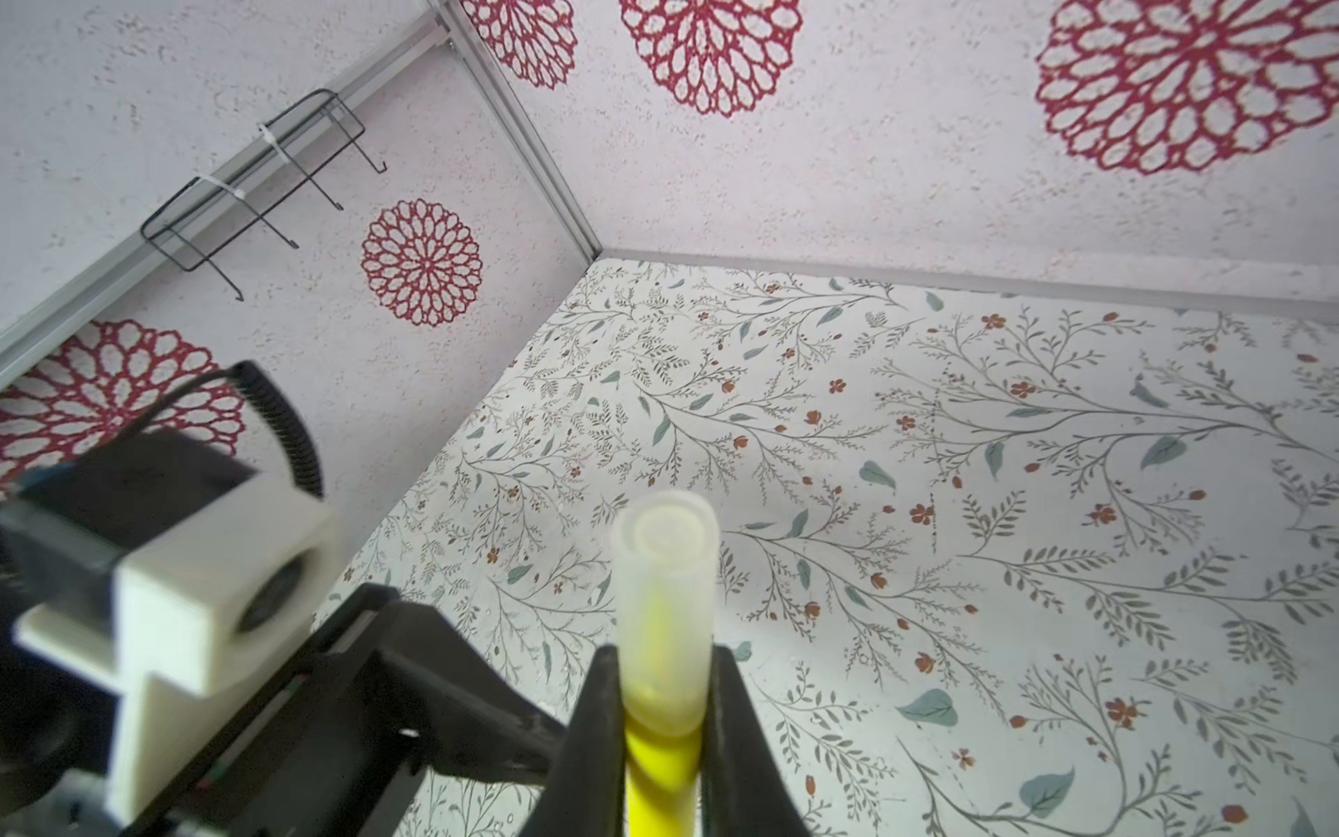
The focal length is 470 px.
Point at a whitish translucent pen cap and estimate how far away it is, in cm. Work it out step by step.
Location: (671, 669)
Opposite edges: (665, 491), (665, 734)
Size in the image = 734 - 491 = 243 px
True size ≈ 3.6 cm
Depth = focal length * true size / size in the image = 470 * 3.6 / 243 = 7.0 cm
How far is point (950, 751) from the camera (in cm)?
28.6
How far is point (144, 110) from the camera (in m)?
0.478
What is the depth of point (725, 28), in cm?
46.7
